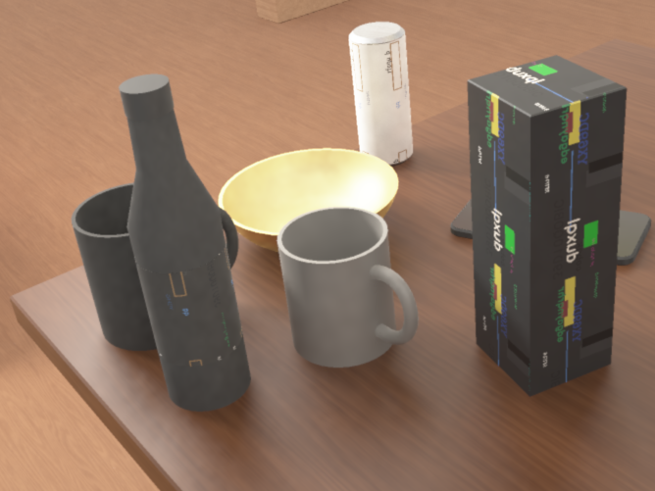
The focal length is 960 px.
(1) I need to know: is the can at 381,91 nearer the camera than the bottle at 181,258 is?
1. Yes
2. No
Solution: 2
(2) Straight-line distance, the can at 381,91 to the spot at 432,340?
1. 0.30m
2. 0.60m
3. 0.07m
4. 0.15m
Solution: 1
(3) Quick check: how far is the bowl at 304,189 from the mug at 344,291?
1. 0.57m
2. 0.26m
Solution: 2
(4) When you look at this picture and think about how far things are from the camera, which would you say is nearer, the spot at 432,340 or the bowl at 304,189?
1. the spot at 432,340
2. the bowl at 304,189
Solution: 1
